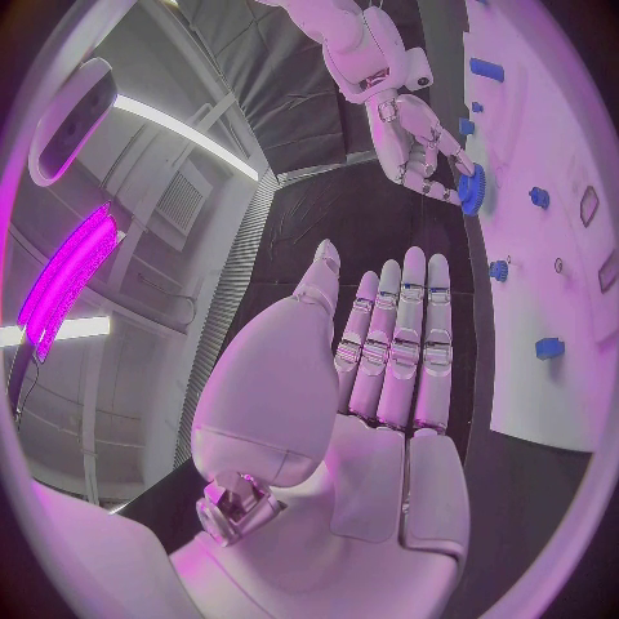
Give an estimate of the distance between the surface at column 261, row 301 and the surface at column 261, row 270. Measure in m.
~0.187m.
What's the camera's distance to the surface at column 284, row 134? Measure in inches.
~40.0in.
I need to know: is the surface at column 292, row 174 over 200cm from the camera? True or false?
False.
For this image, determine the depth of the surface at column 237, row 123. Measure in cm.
~181.5cm.
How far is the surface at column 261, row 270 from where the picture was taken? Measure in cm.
~112.9cm.
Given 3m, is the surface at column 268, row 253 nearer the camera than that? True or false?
True.
